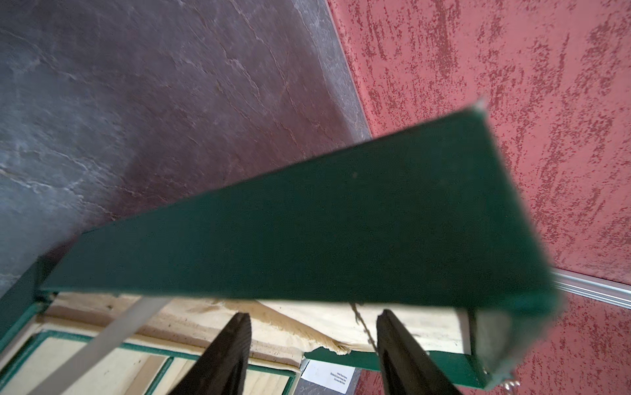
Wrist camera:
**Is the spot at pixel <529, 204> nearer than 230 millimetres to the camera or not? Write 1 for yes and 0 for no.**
0

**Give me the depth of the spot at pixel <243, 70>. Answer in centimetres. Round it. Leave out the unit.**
21

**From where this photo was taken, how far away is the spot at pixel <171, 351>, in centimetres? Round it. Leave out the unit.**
14

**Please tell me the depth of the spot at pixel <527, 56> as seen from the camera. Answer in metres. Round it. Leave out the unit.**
0.26

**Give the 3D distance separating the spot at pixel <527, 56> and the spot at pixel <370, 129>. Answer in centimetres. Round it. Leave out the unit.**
24

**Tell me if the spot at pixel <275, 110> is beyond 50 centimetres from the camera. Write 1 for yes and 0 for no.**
0

